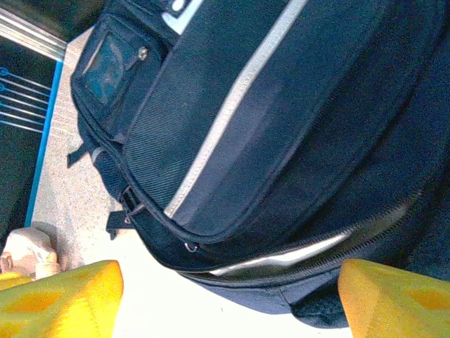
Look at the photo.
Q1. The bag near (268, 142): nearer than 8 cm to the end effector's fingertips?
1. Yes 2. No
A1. 2. No

